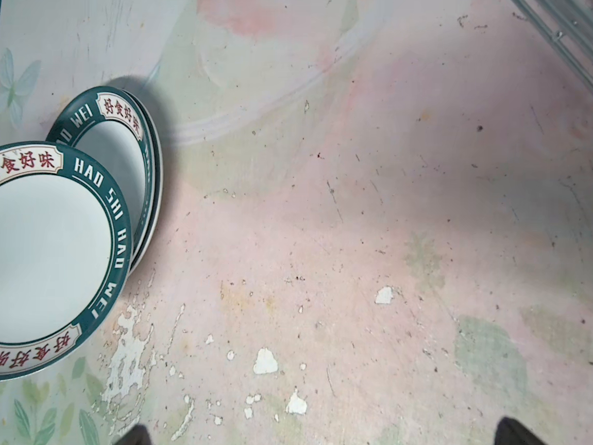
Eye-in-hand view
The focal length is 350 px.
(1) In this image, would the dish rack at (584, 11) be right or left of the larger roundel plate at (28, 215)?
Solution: right
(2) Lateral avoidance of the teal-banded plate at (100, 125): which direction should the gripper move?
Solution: right
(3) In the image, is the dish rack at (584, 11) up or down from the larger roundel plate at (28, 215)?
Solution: up
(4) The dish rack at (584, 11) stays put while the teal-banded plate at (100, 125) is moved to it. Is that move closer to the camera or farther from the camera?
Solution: closer
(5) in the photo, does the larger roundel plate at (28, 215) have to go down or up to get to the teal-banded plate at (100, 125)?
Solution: up
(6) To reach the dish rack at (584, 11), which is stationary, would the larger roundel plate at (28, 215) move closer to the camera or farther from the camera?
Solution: closer
